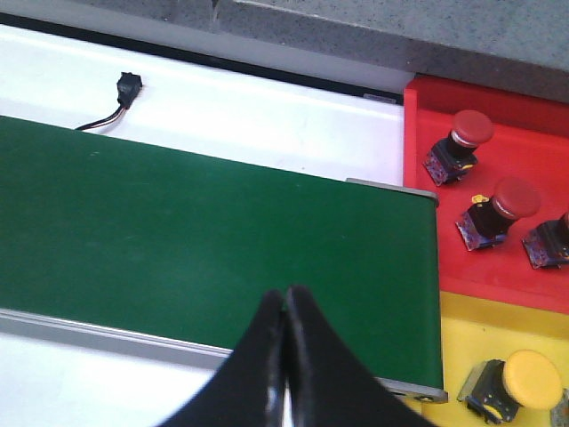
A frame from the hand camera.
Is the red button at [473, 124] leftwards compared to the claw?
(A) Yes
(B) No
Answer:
B
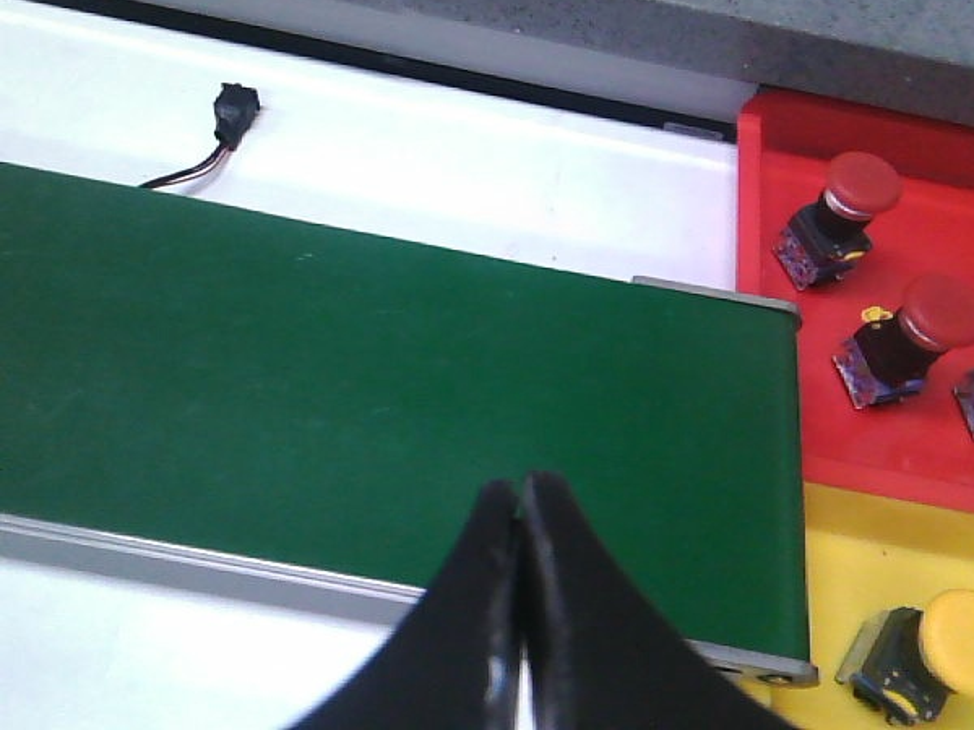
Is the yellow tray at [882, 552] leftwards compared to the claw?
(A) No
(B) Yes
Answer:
A
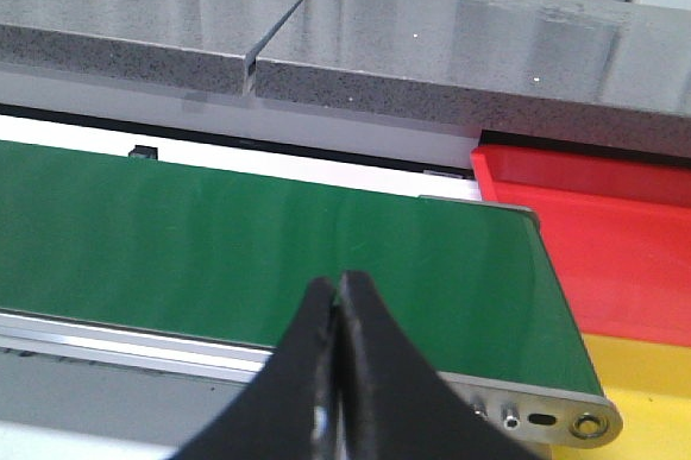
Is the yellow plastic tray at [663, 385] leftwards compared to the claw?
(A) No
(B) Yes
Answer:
A
